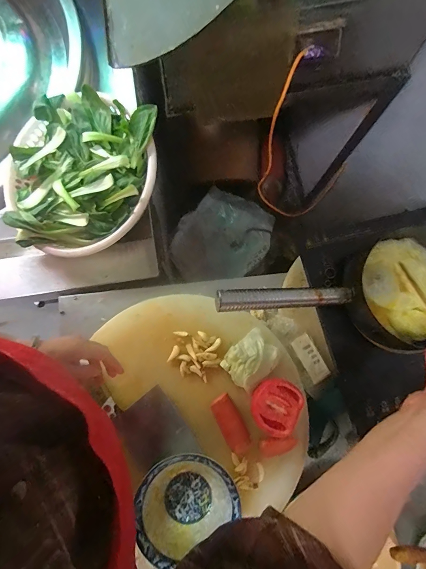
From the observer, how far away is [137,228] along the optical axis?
24.86 inches

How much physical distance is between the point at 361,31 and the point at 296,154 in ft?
2.880

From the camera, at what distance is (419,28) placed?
1.864 feet

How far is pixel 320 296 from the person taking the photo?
0.471 metres

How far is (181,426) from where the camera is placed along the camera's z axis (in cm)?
51.1

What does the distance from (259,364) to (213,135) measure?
84.9 centimetres

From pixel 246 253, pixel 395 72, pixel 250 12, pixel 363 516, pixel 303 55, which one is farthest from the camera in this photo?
pixel 246 253

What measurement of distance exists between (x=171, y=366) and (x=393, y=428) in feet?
1.063

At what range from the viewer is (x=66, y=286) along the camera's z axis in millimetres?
601

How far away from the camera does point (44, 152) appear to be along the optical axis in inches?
22.38

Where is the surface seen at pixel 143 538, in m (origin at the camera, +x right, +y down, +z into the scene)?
(-0.097, 0.355, 0.439)

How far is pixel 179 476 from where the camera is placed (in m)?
0.492

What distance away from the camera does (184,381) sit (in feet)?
1.712

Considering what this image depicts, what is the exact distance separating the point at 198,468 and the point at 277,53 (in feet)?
2.417

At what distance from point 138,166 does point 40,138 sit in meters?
0.245

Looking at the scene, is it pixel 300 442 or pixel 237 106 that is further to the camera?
pixel 237 106

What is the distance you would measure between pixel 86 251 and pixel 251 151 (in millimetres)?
769

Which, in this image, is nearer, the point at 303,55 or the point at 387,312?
the point at 387,312

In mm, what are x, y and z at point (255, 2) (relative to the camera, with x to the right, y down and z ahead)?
(69, -457, 496)

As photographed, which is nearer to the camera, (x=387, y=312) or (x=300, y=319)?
(x=387, y=312)

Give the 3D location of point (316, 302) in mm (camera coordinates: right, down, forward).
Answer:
(157, 28, 473)

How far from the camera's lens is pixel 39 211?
1.798 feet

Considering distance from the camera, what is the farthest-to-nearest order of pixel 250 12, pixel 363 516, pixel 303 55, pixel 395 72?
1. pixel 395 72
2. pixel 303 55
3. pixel 250 12
4. pixel 363 516
